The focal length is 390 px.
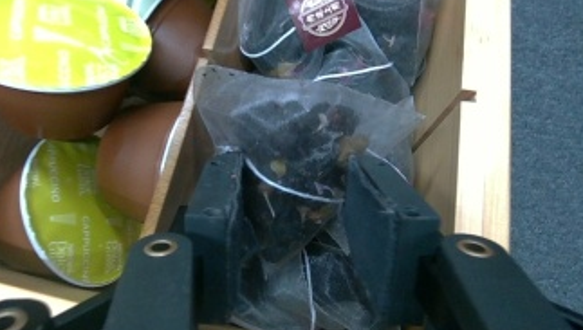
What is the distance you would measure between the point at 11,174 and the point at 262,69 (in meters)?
0.094

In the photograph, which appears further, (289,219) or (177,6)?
(177,6)

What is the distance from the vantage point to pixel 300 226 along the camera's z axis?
97 mm

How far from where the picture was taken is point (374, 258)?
7.9cm

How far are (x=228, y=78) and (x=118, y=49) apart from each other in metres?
0.040

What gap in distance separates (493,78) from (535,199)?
85.4cm

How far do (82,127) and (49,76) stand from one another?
0.083ft

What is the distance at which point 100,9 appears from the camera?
11.5cm

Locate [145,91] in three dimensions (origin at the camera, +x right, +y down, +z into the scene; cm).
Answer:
(-5.2, -2.6, 13.6)

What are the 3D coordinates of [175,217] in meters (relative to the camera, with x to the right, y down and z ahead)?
(-0.028, 0.012, 0.092)

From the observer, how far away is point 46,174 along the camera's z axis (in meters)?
0.113

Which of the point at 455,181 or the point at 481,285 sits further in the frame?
the point at 455,181

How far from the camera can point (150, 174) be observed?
0.112 meters

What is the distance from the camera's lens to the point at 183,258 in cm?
6.1

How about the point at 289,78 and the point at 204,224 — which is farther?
the point at 289,78

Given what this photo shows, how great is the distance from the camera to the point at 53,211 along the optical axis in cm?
11.2

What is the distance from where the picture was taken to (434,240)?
72 millimetres

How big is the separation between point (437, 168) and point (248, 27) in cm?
7.4

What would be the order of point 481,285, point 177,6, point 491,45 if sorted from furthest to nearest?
1. point 177,6
2. point 491,45
3. point 481,285

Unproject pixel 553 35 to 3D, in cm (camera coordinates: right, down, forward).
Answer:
(60.8, -30.4, 95.7)

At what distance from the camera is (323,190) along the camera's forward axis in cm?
9.7

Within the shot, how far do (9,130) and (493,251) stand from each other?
140mm

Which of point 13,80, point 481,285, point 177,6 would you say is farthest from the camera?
point 177,6
